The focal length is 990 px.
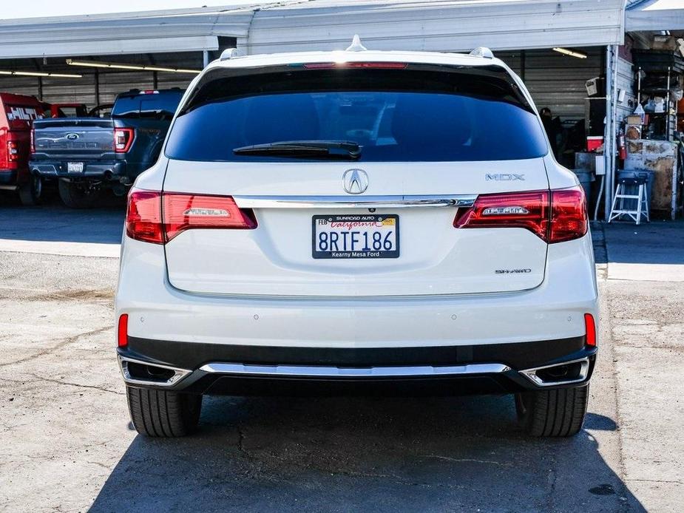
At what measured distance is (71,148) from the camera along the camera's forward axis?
16.5 metres

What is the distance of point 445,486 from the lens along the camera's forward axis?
4098mm

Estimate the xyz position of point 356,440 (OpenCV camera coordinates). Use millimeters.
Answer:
(67, 881, 4738)

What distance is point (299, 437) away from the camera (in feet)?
15.6

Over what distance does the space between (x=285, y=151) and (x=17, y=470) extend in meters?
1.83

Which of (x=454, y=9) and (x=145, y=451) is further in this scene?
(x=454, y=9)

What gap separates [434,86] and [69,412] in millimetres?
2574

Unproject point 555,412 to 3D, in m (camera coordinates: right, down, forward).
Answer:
(0.99, 0.73, 4.59)

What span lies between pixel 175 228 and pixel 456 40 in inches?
510

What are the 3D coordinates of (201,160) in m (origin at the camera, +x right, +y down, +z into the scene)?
(-0.58, -0.40, 4.09)

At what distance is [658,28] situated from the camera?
591 inches

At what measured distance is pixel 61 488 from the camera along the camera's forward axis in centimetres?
412

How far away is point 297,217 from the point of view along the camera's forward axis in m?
3.94

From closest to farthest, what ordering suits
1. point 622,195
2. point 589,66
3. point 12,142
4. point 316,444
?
point 316,444 < point 622,195 < point 12,142 < point 589,66

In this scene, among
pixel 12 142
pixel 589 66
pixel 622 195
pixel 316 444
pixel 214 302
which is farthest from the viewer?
pixel 589 66

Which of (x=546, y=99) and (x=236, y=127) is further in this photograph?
(x=546, y=99)

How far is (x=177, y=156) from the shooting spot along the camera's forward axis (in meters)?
4.15

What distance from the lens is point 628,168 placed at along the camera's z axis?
16.1 m

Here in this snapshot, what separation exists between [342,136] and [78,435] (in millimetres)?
2016

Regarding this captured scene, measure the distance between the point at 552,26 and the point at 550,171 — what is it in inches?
481

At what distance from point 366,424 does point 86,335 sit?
3.01 meters

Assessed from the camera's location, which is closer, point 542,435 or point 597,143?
point 542,435

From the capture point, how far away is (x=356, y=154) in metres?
3.99
